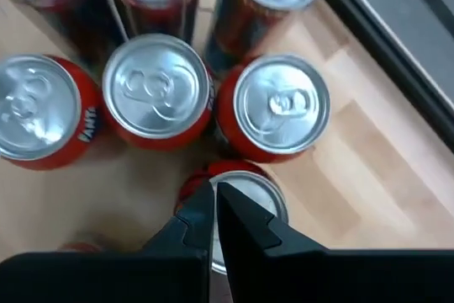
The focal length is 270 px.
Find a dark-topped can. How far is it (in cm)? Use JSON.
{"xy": [165, 17], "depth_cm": 14.6}
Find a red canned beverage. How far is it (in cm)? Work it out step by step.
Position in the image: (273, 103)
Endpoints: (214, 108), (329, 108)
Size in pixels = 329 − 214 = 115 px
Real size ≈ 6.3 cm
Distance = focal length × real size ÷ size in pixels = 270 × 6.3 ÷ 115 = 14.8 cm
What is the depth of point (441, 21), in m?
0.33
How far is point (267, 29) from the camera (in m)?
0.16
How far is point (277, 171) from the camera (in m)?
0.32
